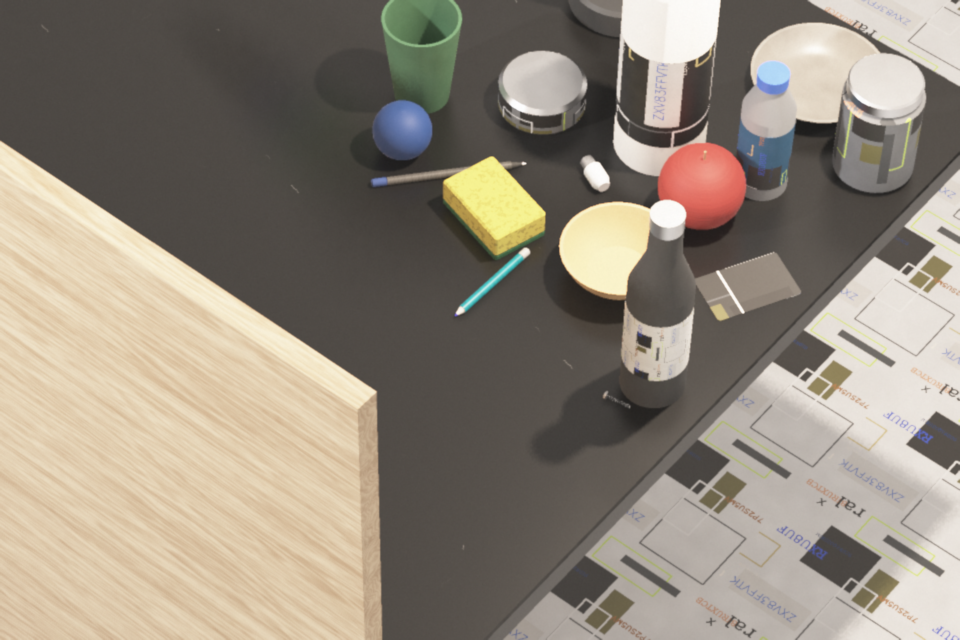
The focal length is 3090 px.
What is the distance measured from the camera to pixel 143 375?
7.662ft

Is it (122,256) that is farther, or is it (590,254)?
(590,254)

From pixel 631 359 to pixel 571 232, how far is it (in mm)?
180

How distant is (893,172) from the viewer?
9.535ft

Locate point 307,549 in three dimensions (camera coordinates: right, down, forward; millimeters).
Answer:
(-130, 173, 2336)

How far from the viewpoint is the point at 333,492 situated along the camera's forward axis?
224.7cm

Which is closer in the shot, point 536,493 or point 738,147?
point 536,493

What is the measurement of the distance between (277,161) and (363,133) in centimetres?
8.9

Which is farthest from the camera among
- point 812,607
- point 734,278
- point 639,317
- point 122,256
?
point 812,607

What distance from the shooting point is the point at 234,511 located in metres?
2.379

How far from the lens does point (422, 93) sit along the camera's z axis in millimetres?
2962

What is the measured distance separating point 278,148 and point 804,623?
3.280 feet

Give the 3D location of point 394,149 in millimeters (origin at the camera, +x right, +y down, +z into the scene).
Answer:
(-81, -161, 2917)

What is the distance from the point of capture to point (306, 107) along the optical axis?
9.820 ft

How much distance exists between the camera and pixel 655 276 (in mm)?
2645

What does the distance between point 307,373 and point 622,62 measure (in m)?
0.797

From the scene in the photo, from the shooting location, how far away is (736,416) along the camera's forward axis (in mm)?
3786
